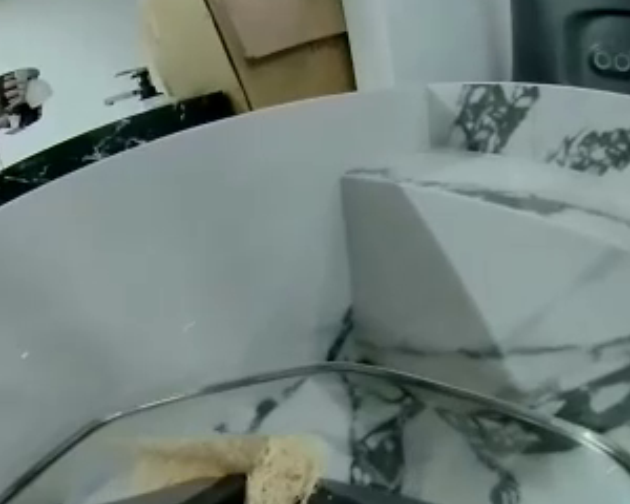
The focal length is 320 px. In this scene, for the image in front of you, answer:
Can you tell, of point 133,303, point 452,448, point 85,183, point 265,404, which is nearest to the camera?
point 85,183

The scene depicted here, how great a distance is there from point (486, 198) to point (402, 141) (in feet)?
0.292

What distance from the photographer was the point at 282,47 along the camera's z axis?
1.577 feet

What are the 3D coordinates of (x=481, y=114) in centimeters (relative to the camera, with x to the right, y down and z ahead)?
(9.6, -8.1, 17.6)

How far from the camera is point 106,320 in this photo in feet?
0.397

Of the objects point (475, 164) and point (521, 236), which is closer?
point (521, 236)

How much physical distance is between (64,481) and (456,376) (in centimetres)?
23.4

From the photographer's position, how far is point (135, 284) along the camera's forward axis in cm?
12.6

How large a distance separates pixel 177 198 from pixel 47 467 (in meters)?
0.138

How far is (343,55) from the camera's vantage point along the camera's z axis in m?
0.560

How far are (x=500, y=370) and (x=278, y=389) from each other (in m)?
0.136

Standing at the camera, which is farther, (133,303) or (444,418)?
(444,418)

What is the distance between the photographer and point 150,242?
0.126m

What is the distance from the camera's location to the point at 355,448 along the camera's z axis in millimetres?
157

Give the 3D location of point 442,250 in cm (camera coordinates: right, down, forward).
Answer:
(5.5, -0.2, 13.8)

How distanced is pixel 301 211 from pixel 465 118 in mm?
115

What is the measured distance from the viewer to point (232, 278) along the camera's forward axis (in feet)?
0.512

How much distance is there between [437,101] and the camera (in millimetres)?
196

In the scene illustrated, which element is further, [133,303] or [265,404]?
[265,404]

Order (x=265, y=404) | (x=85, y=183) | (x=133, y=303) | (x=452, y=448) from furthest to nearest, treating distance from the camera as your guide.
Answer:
(x=265, y=404) > (x=452, y=448) > (x=133, y=303) > (x=85, y=183)

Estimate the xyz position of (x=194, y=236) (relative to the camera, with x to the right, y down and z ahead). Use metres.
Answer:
(-0.054, -0.008, 0.138)

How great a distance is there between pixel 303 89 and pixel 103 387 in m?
0.558

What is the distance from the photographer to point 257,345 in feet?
0.587
